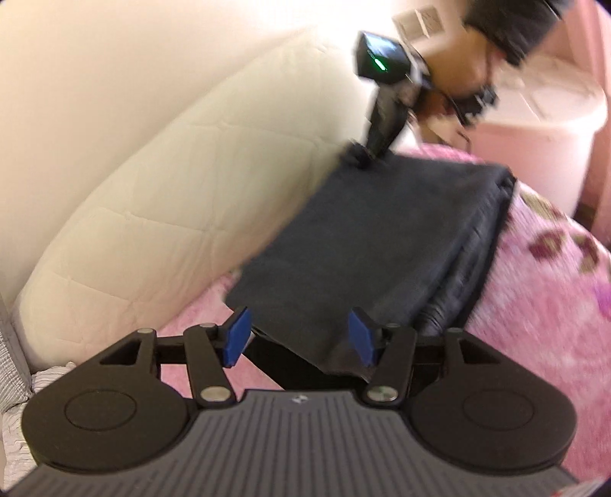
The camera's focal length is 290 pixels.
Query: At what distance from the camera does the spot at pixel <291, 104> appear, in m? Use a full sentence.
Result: From the lens, the spot at pixel <291, 104> is about 0.422 m away.
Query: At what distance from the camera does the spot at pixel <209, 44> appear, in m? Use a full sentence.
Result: From the lens, the spot at pixel <209, 44> is about 0.444 m away.
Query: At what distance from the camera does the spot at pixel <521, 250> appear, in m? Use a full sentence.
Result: From the lens, the spot at pixel <521, 250> is about 0.277 m away.
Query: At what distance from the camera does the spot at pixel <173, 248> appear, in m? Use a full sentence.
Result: From the lens, the spot at pixel <173, 248> is about 0.449 m away.
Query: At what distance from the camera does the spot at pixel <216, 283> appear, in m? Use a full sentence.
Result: From the lens, the spot at pixel <216, 283> is about 0.497 m away.
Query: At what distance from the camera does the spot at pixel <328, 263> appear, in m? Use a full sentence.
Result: From the lens, the spot at pixel <328, 263> is about 0.320 m away.
